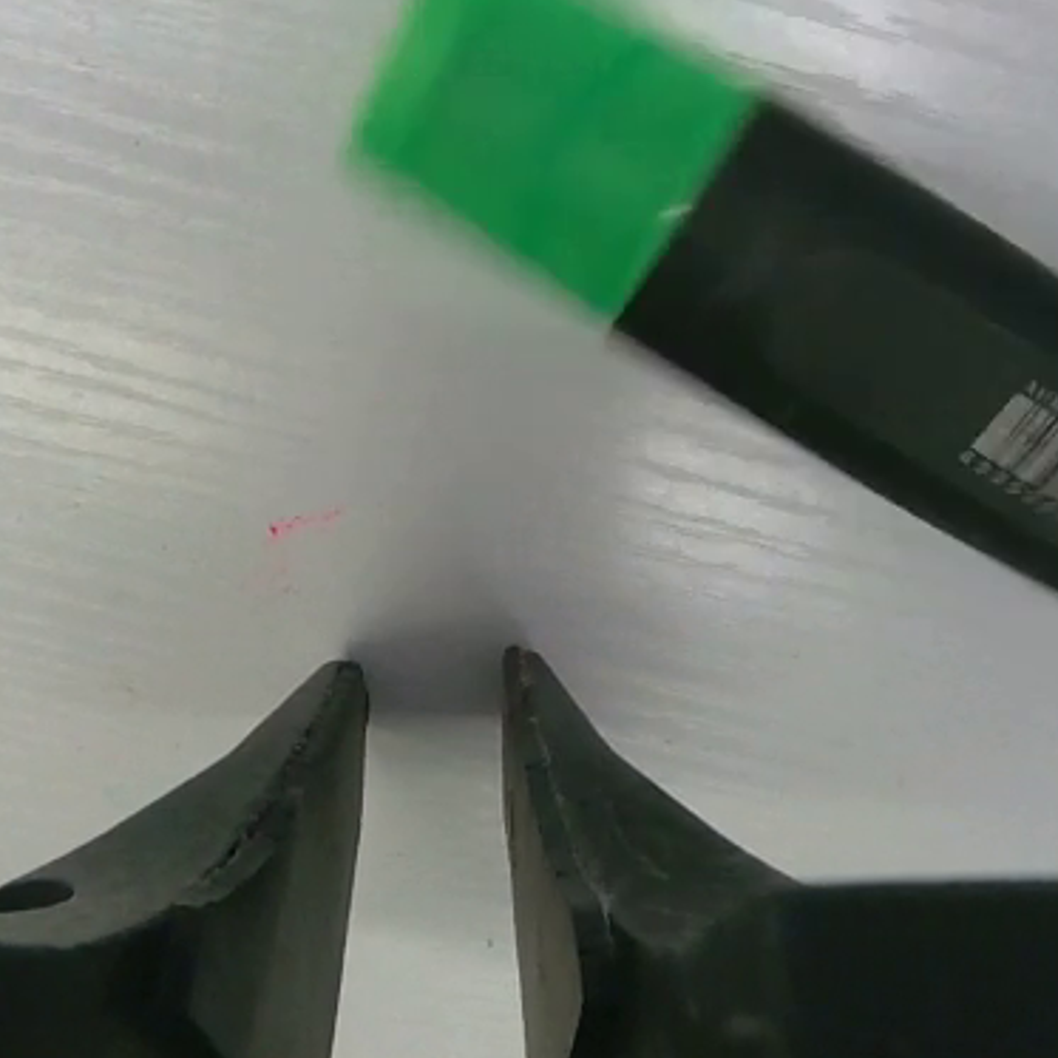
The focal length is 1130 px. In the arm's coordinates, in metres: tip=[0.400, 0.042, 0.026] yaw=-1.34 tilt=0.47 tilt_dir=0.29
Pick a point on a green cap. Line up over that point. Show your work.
Green cap: at (546, 123)
Where the gripper would land: (430, 680)
Error right in the picture ≈ 0.015 m
Error up in the picture ≈ 0.071 m
Picture right, in the arm's axes = (cos(yaw), sin(yaw)) = (cos(-1.34), sin(-1.34)) = (0.229, -0.973)
Picture up, in the arm's axes = (-sin(yaw), cos(yaw)) = (0.973, 0.229)
Move = error right × picture right + error up × picture up = 0.015 × (0.229, -0.973) + 0.071 × (0.973, 0.229) = (0.073, 0.002) m
Target = tip + move = (0.400, 0.042) + (0.073, 0.002) = (0.473, 0.044) m
Distance to move = √(0.073² + 0.002²) = 0.073 m
Lined up before the move (within 0.02 m)? 0.073 ≥ 0.02, so no
